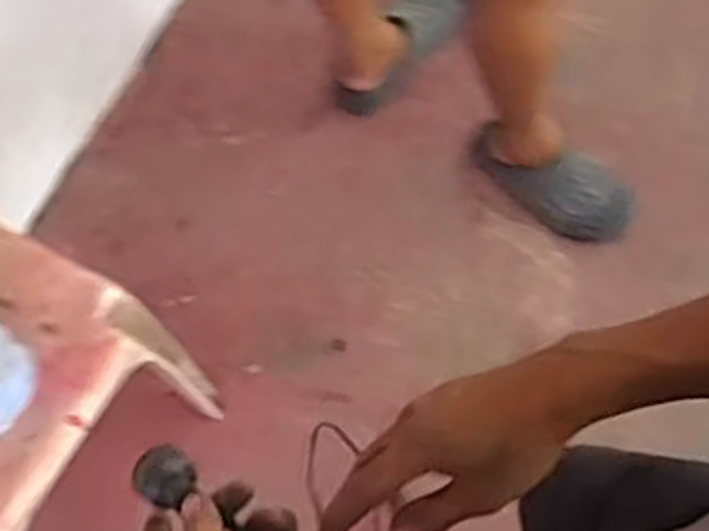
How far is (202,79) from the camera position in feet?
6.266

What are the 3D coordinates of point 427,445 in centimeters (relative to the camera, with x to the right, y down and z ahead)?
(4.2, 10.4, 60.3)

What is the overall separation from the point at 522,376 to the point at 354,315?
3.605 feet

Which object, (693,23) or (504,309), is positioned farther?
(693,23)

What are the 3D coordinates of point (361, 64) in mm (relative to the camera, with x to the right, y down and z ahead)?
(12, -347, 1812)

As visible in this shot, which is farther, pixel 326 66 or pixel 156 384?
pixel 326 66

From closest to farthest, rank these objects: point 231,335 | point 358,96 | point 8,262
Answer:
point 8,262 → point 231,335 → point 358,96

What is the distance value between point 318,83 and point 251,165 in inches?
7.31

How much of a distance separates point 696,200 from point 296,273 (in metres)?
0.676

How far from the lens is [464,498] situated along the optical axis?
23.75 inches

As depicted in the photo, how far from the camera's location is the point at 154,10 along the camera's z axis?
1.823m

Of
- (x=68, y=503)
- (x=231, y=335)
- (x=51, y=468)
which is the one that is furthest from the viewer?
(x=231, y=335)

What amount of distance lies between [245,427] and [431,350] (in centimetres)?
31.7

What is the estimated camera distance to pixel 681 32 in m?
1.913

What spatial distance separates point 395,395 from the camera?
1.618 meters

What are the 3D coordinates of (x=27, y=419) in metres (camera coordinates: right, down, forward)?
(-0.372, 0.175, 1.168)

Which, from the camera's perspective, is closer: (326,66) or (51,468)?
(51,468)

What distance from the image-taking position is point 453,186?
177.6 centimetres

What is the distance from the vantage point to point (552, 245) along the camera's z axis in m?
1.715

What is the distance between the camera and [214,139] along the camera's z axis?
181.3 cm

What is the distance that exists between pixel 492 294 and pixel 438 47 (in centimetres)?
46.9

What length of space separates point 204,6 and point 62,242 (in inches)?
20.27

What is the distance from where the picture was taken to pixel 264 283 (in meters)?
1.699
